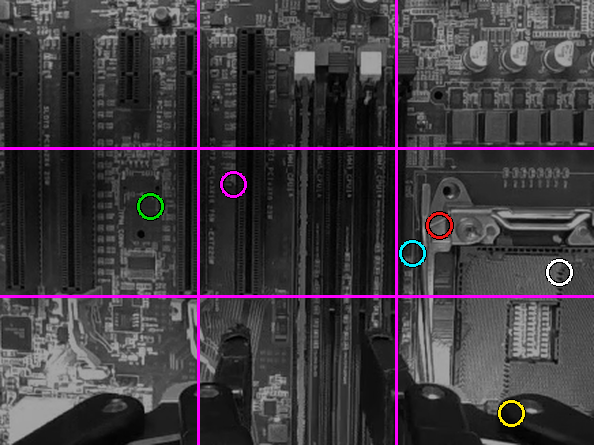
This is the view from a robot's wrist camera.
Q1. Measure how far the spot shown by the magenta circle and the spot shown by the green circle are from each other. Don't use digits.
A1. three centimetres

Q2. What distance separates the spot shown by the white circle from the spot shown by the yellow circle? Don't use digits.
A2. nine centimetres

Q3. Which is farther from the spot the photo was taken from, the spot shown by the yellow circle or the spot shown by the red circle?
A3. the spot shown by the red circle

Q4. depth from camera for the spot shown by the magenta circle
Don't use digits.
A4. nineteen centimetres

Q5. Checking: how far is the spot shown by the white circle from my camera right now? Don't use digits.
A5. eighteen centimetres

